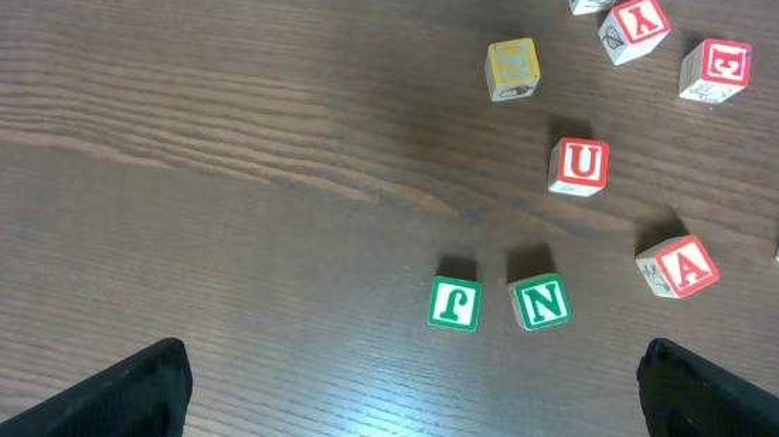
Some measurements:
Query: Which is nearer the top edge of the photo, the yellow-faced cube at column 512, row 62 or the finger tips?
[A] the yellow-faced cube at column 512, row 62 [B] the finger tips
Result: [A] the yellow-faced cube at column 512, row 62
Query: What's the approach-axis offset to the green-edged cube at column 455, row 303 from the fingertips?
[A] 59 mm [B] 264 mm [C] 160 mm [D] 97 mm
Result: [C] 160 mm
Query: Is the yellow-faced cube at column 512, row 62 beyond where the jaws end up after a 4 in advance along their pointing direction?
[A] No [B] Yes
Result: [B] Yes
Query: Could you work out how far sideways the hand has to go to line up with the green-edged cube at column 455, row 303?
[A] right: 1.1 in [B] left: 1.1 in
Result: [A] right: 1.1 in
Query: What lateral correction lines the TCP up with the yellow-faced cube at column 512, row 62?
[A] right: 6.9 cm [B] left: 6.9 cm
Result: [A] right: 6.9 cm
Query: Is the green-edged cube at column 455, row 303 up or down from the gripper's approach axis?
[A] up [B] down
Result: [B] down
